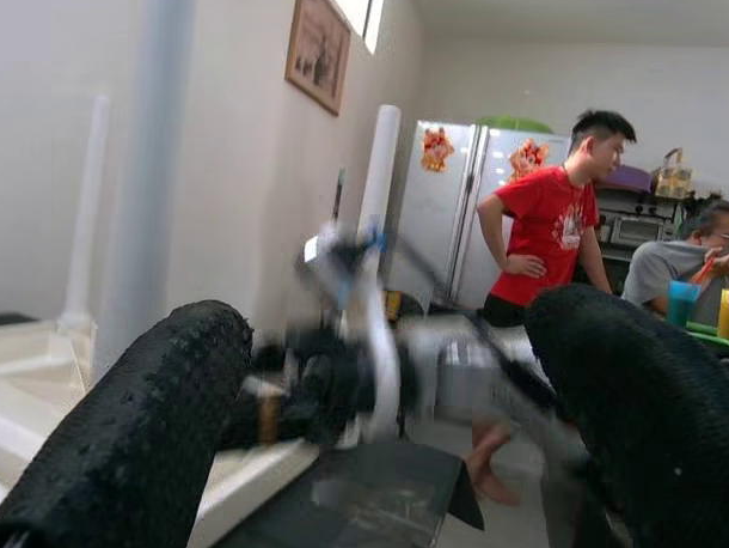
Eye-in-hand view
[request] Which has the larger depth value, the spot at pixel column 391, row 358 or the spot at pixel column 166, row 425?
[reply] spot at pixel column 391, row 358
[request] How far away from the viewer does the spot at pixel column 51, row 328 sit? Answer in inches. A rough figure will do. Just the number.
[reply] 27
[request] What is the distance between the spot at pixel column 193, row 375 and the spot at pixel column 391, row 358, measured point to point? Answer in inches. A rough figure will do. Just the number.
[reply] 9
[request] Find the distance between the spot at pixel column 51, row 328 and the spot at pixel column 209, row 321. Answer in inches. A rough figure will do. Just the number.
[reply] 29
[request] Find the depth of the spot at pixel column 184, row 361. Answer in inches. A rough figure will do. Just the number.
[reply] 3
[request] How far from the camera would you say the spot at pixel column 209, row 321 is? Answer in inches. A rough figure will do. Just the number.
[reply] 3
